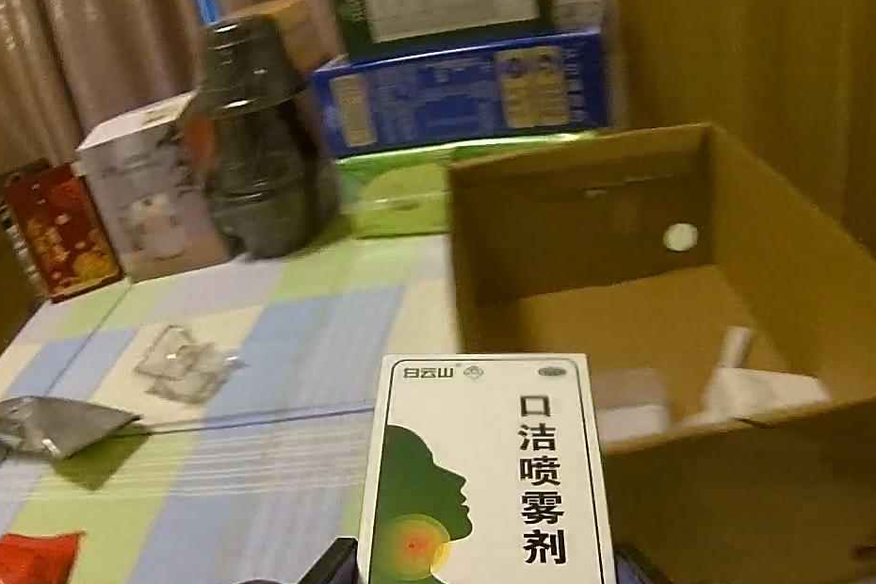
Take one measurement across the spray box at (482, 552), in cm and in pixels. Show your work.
Actual span: about 5.0 cm
Endpoints: (359, 544), (612, 561)
Span in the image = sqrt((612 - 359)^2 + (561 - 544)^2) = 254 px
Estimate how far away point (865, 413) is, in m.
0.250
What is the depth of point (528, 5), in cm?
56.0
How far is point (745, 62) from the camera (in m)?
0.769
